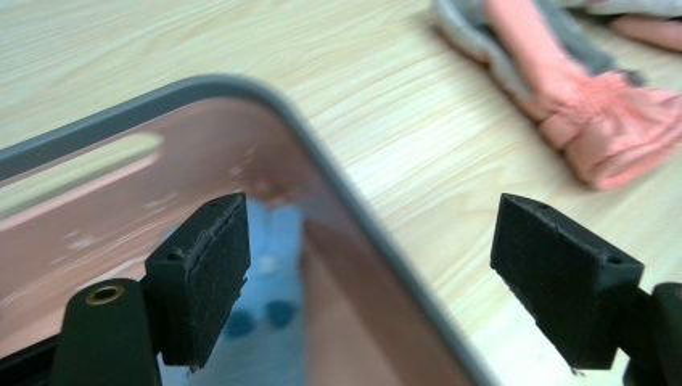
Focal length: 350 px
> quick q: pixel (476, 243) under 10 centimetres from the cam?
No
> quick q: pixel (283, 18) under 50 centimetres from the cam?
Yes
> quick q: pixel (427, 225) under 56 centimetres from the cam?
Yes
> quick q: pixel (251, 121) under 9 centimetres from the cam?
No
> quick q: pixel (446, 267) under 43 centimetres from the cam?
Yes
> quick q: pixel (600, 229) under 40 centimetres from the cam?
Yes
